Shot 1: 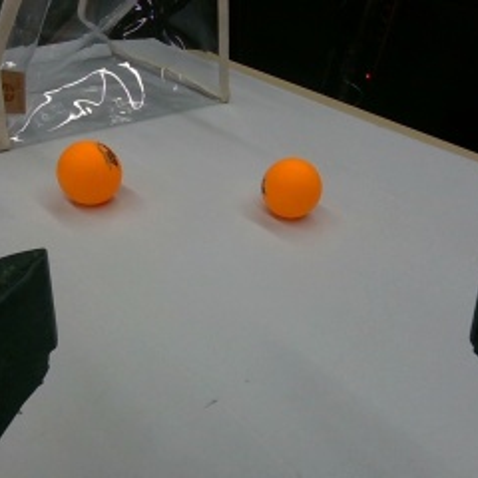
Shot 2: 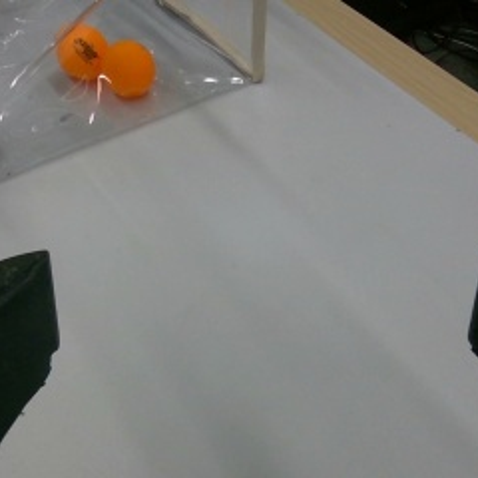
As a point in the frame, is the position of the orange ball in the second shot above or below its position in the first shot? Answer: Above
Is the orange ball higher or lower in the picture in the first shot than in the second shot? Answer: Lower
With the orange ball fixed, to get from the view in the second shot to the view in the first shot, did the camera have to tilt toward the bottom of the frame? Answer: No
